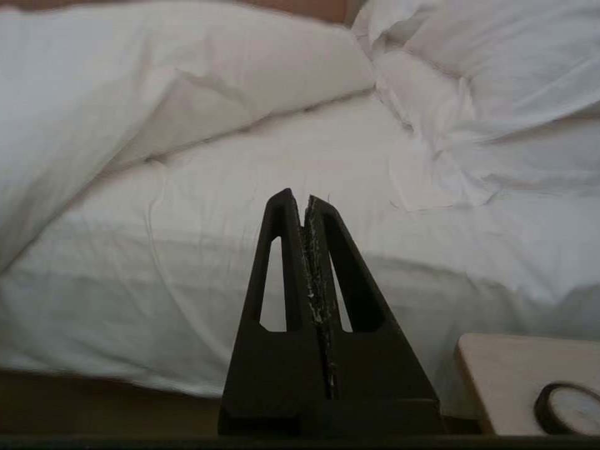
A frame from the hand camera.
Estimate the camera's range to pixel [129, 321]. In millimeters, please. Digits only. 469
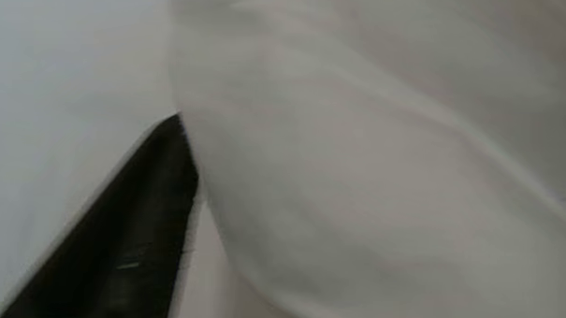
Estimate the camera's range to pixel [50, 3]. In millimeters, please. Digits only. 166
